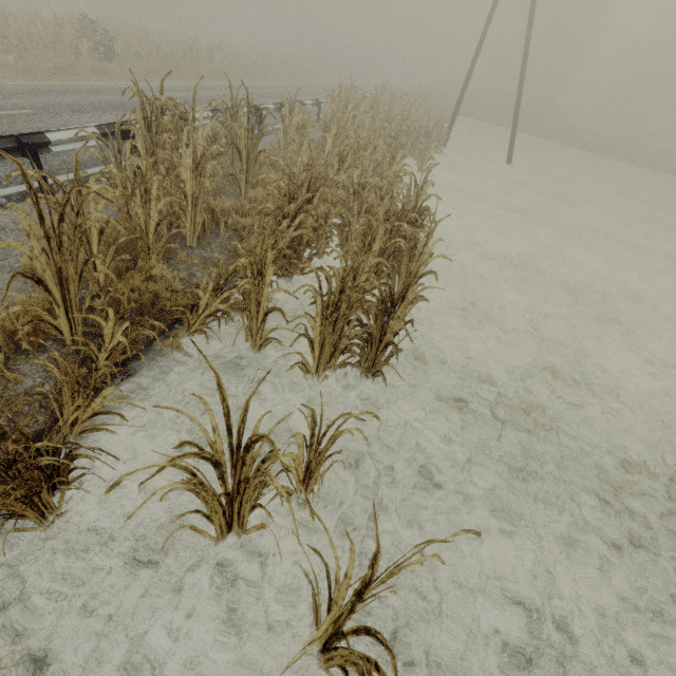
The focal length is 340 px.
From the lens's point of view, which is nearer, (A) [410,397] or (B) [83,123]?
(A) [410,397]

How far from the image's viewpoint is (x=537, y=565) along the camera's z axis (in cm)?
319

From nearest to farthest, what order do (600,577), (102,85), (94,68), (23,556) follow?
(23,556) → (600,577) → (102,85) → (94,68)

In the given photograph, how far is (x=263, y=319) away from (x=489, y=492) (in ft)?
10.4

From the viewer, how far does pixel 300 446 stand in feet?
7.97

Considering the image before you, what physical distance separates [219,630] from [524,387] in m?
4.79

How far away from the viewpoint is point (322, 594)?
270 centimetres

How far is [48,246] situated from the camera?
271 centimetres

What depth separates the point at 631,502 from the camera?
3953 mm

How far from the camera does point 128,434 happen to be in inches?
130

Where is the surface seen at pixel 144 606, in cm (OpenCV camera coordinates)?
(-140, 194, 243)

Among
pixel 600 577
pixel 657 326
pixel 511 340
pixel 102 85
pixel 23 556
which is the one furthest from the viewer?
pixel 102 85

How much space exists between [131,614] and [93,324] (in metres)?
2.82

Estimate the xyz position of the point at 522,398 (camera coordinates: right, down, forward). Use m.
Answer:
(2.69, 0.89, 4.94)

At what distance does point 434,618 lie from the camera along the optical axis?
272 centimetres

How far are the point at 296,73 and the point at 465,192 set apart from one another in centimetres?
3007

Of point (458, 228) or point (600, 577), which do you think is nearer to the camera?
point (600, 577)

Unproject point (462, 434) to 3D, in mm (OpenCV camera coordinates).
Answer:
(1545, 1203, 4207)

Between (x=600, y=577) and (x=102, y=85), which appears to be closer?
(x=600, y=577)

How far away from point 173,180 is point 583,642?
7.48m
